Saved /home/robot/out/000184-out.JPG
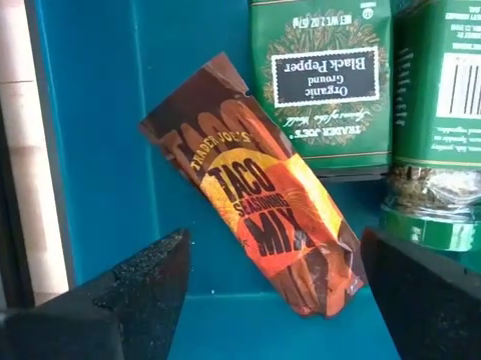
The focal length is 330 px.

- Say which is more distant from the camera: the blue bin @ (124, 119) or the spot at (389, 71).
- the blue bin @ (124, 119)
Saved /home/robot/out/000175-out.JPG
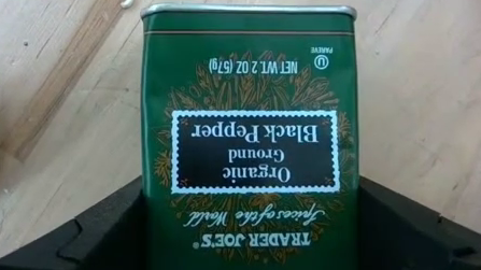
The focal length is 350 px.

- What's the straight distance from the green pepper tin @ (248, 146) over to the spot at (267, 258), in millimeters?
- about 27 millimetres
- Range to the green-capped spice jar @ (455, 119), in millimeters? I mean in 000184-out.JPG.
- about 126 millimetres
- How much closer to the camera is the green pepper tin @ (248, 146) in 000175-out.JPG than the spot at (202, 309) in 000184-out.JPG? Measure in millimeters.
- 100 millimetres
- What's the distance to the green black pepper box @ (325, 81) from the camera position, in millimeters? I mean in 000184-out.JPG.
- about 135 millimetres
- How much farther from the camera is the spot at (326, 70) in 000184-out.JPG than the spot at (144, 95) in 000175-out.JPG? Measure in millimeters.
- 47 millimetres
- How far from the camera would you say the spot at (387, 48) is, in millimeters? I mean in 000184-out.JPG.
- about 129 millimetres
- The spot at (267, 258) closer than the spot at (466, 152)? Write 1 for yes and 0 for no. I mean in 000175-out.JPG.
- 1
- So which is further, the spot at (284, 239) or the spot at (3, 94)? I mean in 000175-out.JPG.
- the spot at (3, 94)
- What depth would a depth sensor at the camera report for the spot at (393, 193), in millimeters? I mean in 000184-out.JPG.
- about 150 millimetres
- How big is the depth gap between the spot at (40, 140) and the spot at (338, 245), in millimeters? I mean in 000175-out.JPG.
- about 29 millimetres
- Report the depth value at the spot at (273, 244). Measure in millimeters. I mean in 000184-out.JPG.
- about 151 millimetres
